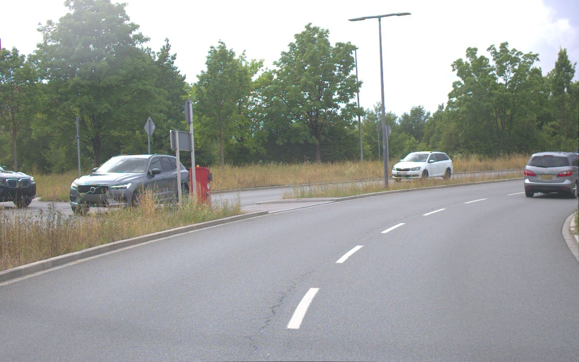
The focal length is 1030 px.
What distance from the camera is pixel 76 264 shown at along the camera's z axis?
1471 cm

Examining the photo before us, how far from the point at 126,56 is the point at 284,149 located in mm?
13578

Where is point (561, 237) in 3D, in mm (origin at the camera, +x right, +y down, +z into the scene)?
(5472, 1199, 20627)

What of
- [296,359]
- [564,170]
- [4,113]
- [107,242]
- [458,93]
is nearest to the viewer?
[296,359]

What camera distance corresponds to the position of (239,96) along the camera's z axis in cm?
6007

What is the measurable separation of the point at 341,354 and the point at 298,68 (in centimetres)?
6072

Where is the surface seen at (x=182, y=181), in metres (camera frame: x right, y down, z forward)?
(-2.51, 0.09, 24.71)

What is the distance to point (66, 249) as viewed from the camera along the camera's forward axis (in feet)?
50.7

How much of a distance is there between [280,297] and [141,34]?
54928 millimetres

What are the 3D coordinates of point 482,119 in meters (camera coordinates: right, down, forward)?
(13.86, -4.09, 73.70)

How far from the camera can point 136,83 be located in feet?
205

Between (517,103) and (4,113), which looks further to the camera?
(517,103)

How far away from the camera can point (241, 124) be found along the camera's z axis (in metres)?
68.5

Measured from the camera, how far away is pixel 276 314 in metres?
10.4

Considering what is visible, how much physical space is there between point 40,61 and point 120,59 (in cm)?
491

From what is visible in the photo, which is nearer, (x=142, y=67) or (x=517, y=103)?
(x=142, y=67)

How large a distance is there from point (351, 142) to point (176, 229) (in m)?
52.6

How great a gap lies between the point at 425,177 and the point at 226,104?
19.0 meters

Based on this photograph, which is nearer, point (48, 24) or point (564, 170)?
point (564, 170)

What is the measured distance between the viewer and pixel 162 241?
18280 millimetres

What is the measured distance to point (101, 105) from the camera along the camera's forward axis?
200 feet

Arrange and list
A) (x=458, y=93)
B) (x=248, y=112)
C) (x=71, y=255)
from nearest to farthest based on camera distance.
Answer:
(x=71, y=255), (x=248, y=112), (x=458, y=93)

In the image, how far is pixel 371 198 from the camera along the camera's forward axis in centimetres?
3362
